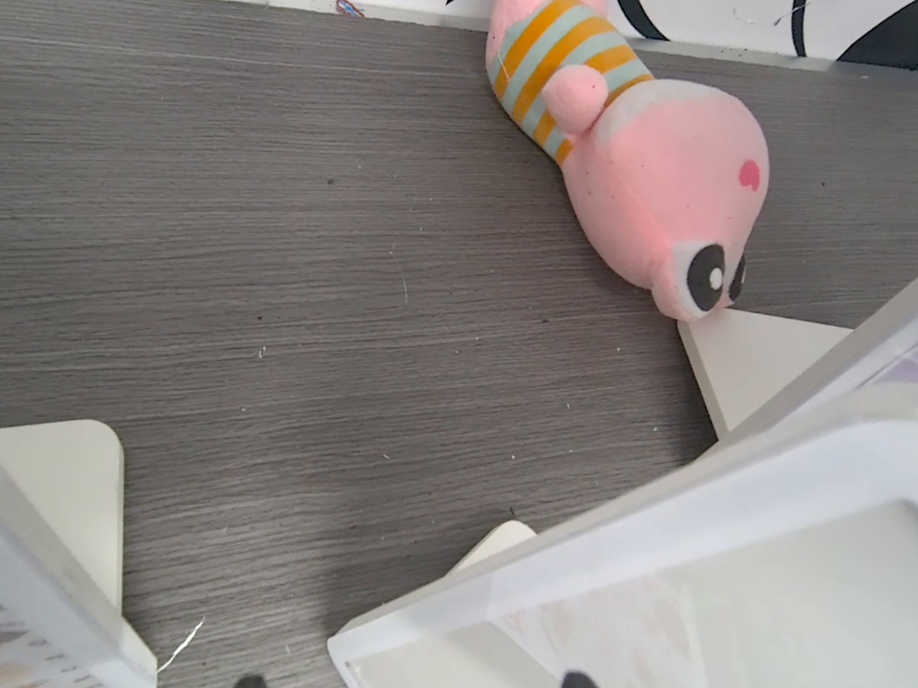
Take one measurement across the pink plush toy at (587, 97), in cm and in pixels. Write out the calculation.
Physical size ≈ 18.2 cm
Opposite edges: (494, 4), (742, 251)
Size in the image = sqrt((742 - 494)^2 + (251 - 4)^2) = 350 px
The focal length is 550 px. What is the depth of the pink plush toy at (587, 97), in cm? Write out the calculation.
Depth = focal length * physical size / size in the image = 550 * 18.2 / 350 = 28.6 cm
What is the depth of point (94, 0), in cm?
30.8
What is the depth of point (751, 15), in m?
0.450
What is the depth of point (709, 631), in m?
0.095
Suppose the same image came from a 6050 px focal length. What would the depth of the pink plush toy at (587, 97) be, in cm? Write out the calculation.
Depth = focal length * physical size / size in the image = 6050 * 18.2 / 350 = 314.6 cm
